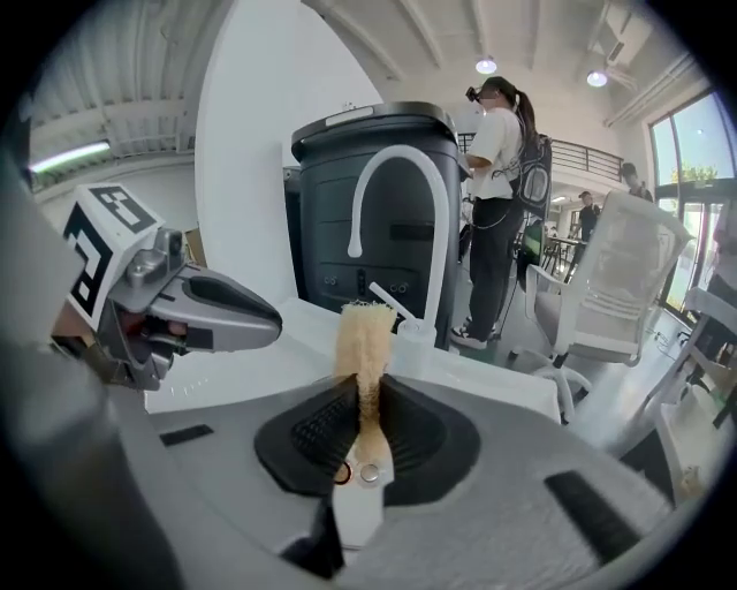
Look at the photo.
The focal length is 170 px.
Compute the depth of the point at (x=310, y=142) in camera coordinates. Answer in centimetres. 41.6 centimetres
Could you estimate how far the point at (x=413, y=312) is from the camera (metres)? 0.526 metres
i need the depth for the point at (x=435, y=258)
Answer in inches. 7.5 inches
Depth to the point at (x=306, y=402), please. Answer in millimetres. 65 millimetres
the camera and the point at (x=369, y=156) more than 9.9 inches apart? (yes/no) yes
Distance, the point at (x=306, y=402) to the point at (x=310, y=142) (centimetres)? 62.5 centimetres
